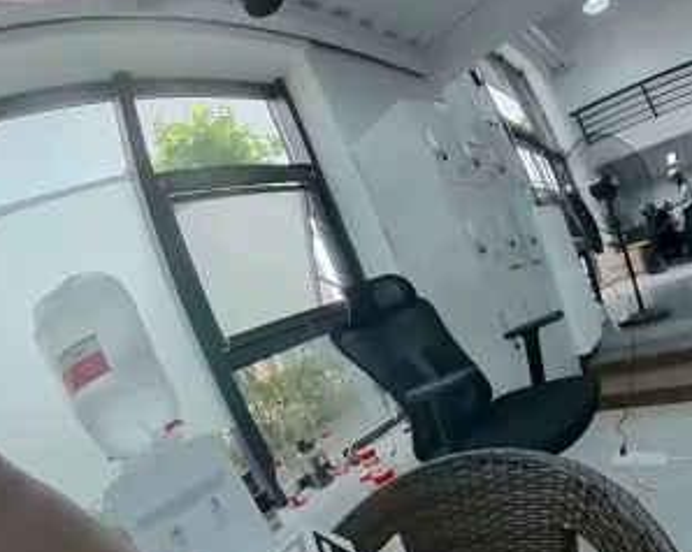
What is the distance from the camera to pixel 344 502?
1027 mm

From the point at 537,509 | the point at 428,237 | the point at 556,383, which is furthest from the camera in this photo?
the point at 428,237

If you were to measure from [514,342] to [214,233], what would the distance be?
1.495 metres

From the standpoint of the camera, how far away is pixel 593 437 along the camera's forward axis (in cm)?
133.9

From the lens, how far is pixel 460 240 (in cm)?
153.5

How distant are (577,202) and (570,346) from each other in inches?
98.91

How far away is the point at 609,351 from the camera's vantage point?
196.2 centimetres

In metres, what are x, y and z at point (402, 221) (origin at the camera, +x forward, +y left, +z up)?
(1.768, -0.273, 0.273)

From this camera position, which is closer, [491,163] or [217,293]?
[217,293]

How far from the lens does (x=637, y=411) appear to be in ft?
4.549

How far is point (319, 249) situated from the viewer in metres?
2.063

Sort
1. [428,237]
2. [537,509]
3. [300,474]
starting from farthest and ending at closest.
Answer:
[428,237]
[300,474]
[537,509]

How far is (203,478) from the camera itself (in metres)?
0.729

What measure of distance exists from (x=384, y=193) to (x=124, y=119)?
4.227 feet

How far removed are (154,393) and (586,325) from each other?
2410mm

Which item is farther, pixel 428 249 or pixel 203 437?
pixel 428 249

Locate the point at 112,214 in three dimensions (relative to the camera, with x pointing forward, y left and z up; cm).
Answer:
(148.4, 100.7, 31.8)

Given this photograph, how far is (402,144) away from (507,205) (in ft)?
2.200

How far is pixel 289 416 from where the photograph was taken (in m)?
1.603

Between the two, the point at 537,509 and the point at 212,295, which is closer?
the point at 537,509

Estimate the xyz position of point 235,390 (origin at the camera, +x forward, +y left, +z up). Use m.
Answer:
(1.406, 0.476, -0.458)

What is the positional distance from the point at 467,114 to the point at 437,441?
3.124 meters

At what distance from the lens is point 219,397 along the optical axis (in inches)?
54.77
